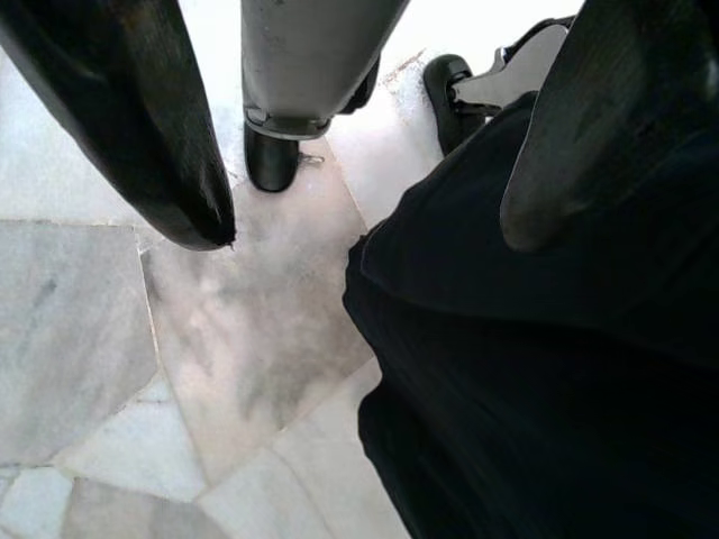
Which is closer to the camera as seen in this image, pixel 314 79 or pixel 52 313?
pixel 314 79

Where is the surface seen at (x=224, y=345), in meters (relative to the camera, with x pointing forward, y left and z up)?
(0.614, 0.183, -0.095)

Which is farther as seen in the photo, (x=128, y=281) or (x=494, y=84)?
(x=128, y=281)

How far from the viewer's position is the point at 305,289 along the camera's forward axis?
0.627 meters

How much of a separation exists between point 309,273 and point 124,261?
24.2cm

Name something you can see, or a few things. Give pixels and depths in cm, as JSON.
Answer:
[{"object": "pale marble floor", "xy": [136, 359], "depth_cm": 59.4}]

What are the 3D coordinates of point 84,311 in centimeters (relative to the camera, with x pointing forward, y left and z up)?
(57.7, 35.4, -4.6)

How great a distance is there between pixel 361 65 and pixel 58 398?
610 millimetres

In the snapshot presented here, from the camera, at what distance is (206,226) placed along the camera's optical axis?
83 millimetres

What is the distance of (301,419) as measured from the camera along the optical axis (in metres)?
0.643

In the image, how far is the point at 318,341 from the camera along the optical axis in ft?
2.086

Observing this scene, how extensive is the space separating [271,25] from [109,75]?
0.364 ft

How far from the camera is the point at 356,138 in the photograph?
0.626 meters

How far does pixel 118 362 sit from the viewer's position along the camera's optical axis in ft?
1.935

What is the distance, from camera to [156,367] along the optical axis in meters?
0.599

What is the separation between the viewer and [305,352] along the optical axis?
635mm

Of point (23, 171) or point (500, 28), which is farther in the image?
point (500, 28)

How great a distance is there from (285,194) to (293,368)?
0.802 feet
